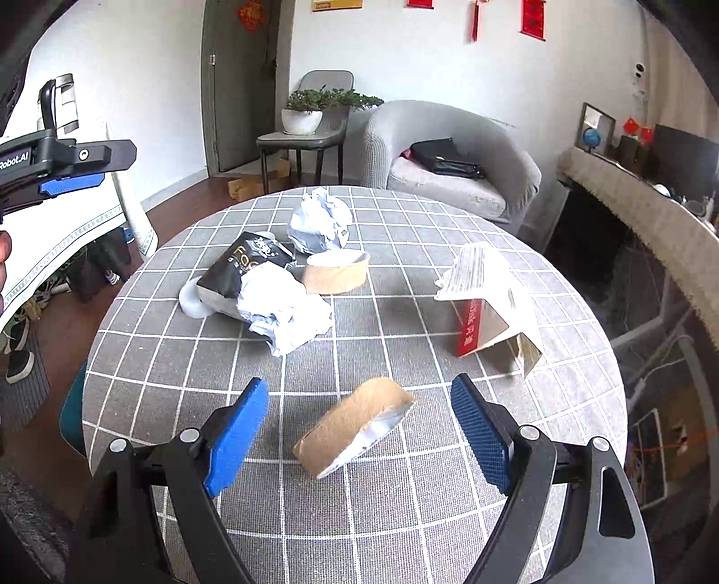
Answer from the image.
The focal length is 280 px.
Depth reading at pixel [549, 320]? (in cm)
21.3 centimetres
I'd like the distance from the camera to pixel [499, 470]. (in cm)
6.3 centimetres
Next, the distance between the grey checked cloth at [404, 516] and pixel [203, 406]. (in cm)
12.5 centimetres
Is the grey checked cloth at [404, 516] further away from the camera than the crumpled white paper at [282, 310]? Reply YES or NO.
NO
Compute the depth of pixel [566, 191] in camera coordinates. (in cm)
101.5 centimetres
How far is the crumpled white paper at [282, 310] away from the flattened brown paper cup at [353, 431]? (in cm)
7.3 centimetres
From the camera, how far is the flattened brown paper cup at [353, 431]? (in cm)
10.4 centimetres
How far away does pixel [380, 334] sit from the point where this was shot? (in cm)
18.9 centimetres
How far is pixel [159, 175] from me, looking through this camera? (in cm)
153.2 centimetres
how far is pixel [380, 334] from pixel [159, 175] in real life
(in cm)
227.1 centimetres
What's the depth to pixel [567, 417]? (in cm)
14.0 centimetres
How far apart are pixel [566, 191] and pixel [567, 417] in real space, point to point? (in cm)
141.4 centimetres
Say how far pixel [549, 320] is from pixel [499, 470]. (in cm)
20.5 centimetres
